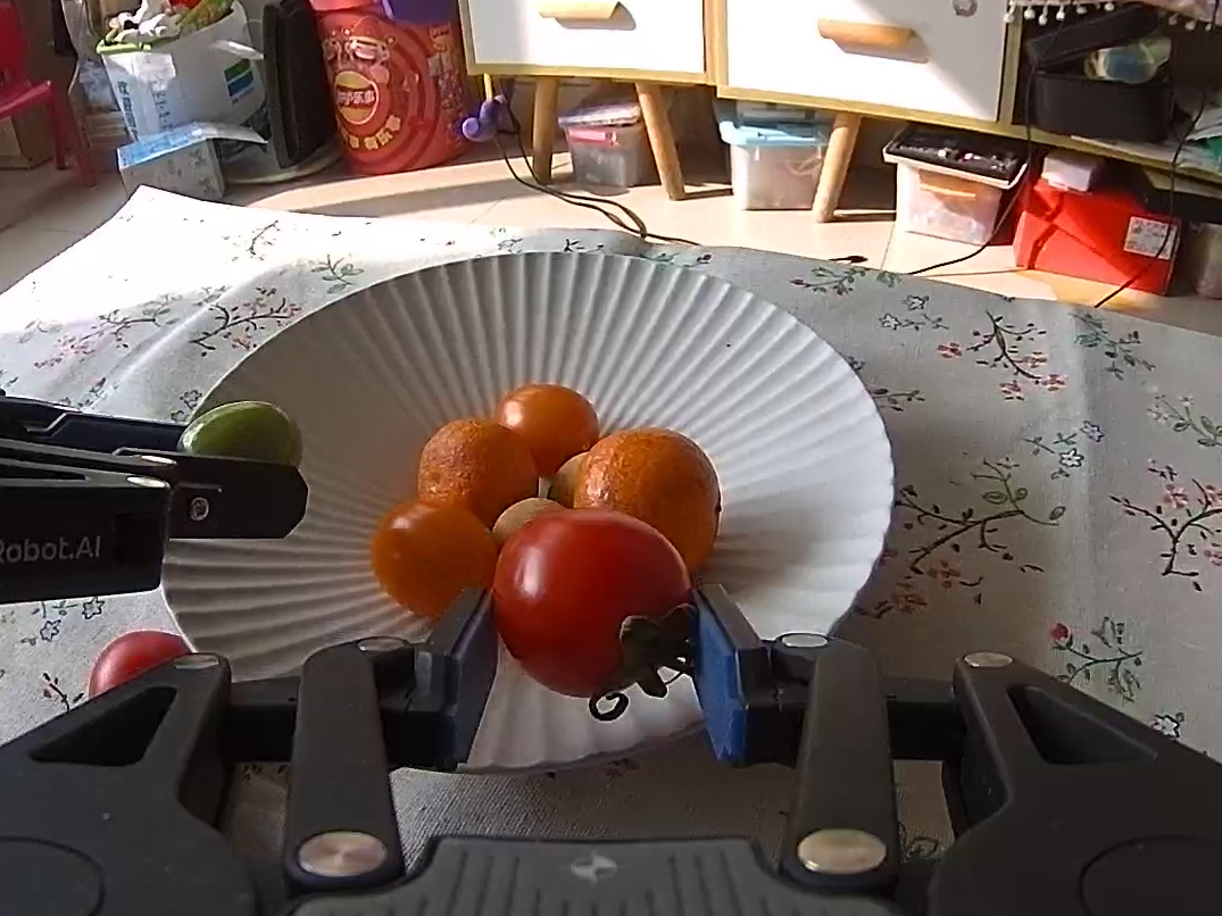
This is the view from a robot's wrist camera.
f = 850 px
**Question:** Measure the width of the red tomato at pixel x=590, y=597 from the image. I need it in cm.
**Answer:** 3

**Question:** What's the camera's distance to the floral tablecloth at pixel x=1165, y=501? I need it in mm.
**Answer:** 234

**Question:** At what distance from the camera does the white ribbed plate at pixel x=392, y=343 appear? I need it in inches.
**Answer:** 11

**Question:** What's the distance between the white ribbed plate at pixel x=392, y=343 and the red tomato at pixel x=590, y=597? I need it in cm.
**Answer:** 18

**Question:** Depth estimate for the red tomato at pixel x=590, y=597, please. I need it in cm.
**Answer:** 13

